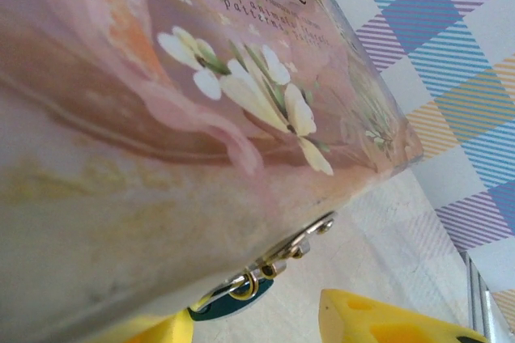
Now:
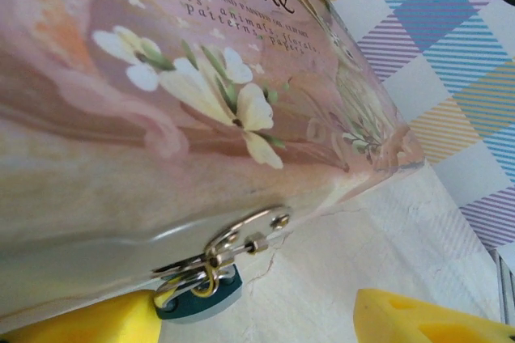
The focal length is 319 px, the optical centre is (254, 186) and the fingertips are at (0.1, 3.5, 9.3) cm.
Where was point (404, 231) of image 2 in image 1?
[382, 232]
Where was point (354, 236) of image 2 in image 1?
[334, 235]
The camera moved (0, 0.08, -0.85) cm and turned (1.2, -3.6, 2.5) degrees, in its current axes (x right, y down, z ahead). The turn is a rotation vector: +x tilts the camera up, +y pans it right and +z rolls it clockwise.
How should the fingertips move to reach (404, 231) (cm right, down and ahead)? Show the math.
Match in image 1: (382, 232)
Lens distortion: small
Without the rotation = (382, 232) rotated by (-1.2, 3.6, -2.5) degrees = (408, 234)
Shift in x = 408 - 404 = 4 px, too small to triangulate
Estimated depth ≈ 31.1 cm
Right of the camera = (x - centre x) * depth / focal length = (404 - 254) * 31.1 / 319 = 14.6 cm
Down from the camera = (y - centre y) * depth / focal length = (231 - 186) * 31.1 / 319 = 4.4 cm
Offset = (right, down, depth) - fingertips = (14.6, 4.4, 31.1) - (0.1, 3.5, 9.3) = (14.5, 0.9, 21.8) cm
Between the fingers? no
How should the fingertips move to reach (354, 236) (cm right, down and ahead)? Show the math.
Match in image 1: (334, 235)
Lens distortion: small
Without the rotation = (334, 235) rotated by (-1.2, 3.6, -2.5) degrees = (358, 239)
Shift in x = 358 - 354 = 4 px, too small to triangulate
Estimated depth ≈ 24.2 cm
Right of the camera = (x - centre x) * depth / focal length = (354 - 254) * 24.2 / 319 = 7.6 cm
Down from the camera = (y - centre y) * depth / focal length = (236 - 186) * 24.2 / 319 = 3.8 cm
Offset = (right, down, depth) - fingertips = (7.6, 3.8, 24.2) - (0.1, 3.5, 9.3) = (7.5, 0.3, 14.9) cm
Between the fingers? no
